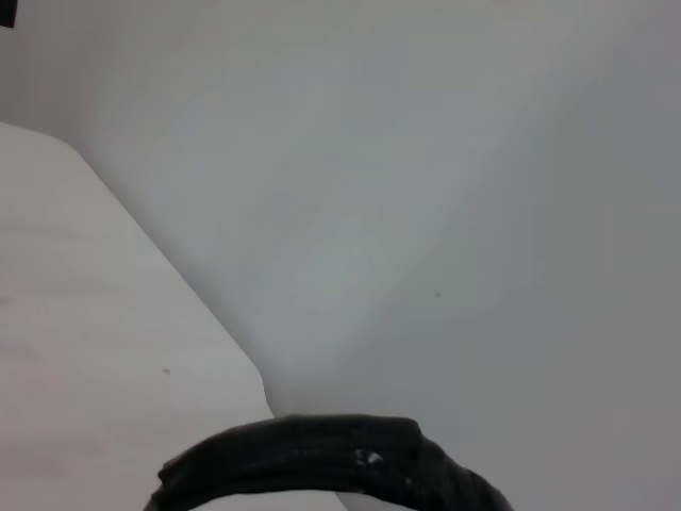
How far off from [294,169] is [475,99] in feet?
0.56

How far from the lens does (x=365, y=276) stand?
50.5 centimetres

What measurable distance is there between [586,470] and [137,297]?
36.0 centimetres

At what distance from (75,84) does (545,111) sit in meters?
0.57

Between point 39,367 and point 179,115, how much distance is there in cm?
32.5

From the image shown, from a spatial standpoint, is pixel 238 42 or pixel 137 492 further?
pixel 238 42

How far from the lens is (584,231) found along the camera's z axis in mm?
411

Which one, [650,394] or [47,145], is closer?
[650,394]

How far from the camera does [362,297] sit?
505mm

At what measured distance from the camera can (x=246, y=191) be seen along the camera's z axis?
23.01 inches

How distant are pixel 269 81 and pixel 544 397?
1.152ft

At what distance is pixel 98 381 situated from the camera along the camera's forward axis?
41.6 centimetres

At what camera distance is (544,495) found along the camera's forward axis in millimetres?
415

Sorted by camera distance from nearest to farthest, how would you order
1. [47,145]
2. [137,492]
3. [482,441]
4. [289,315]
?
[137,492]
[482,441]
[289,315]
[47,145]

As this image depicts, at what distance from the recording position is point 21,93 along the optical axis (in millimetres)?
826

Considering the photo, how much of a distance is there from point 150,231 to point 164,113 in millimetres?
121

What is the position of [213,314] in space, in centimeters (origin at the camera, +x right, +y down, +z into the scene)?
(-12.4, 5.3, 59.5)

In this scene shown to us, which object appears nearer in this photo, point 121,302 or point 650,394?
point 650,394

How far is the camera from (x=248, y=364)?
1.790ft

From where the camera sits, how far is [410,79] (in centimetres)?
48.8

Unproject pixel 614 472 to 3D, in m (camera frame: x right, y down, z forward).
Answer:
(0.161, 0.130, 0.392)

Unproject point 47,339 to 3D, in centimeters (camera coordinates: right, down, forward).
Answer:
(-19.5, 5.3, 42.2)

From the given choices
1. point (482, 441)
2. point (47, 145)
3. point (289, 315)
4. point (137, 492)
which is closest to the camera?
point (137, 492)
